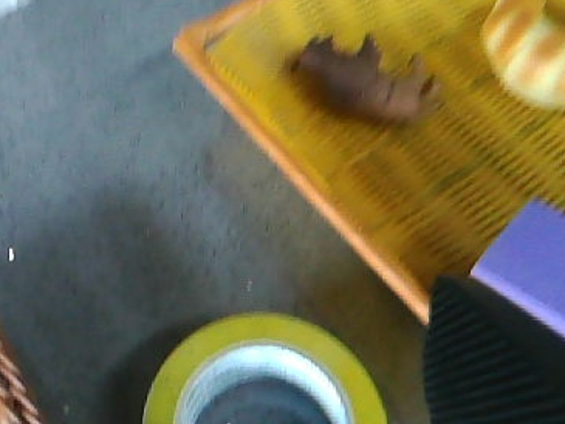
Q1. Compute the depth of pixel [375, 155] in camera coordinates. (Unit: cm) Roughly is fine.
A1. 49

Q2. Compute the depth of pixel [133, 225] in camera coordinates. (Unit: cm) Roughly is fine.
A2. 48

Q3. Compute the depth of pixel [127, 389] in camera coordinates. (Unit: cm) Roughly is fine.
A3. 42

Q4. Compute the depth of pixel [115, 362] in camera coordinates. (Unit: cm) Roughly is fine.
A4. 43

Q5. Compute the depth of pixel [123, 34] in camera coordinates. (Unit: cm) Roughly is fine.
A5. 56

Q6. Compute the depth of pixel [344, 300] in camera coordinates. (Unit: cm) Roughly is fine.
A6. 45

